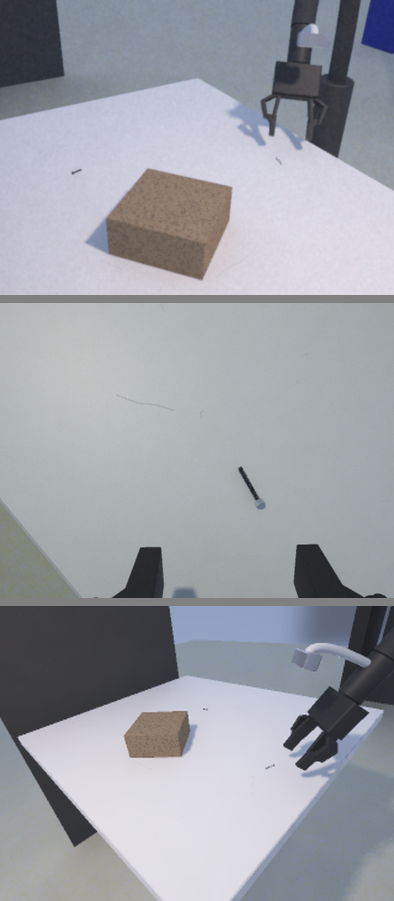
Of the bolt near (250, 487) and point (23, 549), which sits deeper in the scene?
Point (23, 549).
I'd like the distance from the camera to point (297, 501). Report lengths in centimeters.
20.9 centimeters.
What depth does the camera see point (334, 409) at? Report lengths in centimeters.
22.2 centimeters.
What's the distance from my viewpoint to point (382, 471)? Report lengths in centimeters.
21.3 centimeters.
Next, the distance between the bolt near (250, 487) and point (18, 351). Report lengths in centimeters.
16.5 centimeters.
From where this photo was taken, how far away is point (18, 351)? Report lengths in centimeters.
23.3 centimeters.
